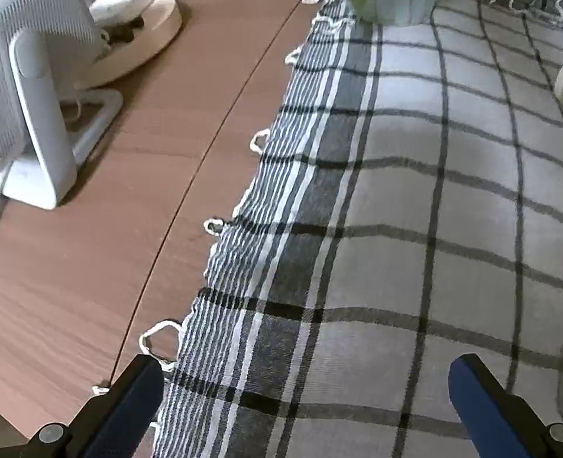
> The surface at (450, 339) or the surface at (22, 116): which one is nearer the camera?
The surface at (450, 339).
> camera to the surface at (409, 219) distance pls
~21.7 centimeters.
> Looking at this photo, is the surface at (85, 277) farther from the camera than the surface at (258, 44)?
No.
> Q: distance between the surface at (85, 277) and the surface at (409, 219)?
~23.1 centimeters.
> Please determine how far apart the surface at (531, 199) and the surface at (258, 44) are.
~29.4 centimeters.
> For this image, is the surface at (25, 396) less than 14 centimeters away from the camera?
No.
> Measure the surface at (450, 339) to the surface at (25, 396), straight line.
~29.9 centimeters.
